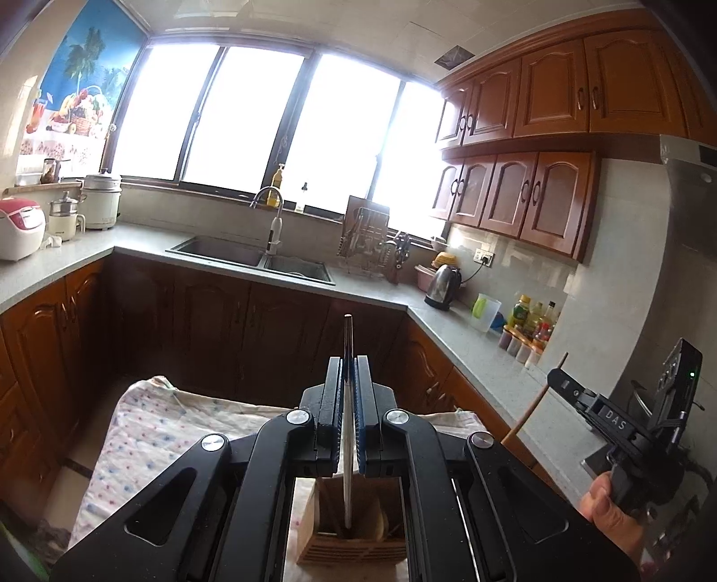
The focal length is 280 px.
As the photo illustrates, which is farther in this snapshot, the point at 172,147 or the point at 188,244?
the point at 172,147

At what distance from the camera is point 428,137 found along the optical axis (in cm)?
165.9

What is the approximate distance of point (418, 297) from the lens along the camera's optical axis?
58.23 inches

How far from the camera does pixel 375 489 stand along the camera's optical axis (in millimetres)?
245

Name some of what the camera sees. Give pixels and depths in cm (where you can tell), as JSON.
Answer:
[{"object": "thin metal utensil", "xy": [347, 340]}, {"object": "kettle", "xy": [444, 287], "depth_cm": 135.7}, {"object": "floral cloth", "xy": [148, 430], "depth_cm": 33.4}, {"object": "dish rack", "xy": [365, 237], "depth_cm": 152.9}, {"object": "wooden utensil holder", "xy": [354, 544]}, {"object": "sink", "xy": [251, 258]}]

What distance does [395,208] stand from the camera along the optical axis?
1.884 m

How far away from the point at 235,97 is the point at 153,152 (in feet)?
2.274

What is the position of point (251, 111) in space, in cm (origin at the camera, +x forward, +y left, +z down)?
(148.7, 62.8, -122.2)

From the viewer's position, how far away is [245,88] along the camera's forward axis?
1.413 metres

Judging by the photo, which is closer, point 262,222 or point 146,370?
point 146,370

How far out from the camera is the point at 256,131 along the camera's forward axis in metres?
1.544

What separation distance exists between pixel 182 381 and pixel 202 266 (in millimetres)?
651

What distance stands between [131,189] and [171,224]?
0.442m

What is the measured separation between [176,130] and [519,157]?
2069 mm

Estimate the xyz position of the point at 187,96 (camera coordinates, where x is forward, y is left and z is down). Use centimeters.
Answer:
(131.7, 109.5, -137.1)

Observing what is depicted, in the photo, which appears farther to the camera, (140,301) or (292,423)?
(140,301)

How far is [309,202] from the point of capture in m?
1.745

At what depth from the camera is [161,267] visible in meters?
1.007
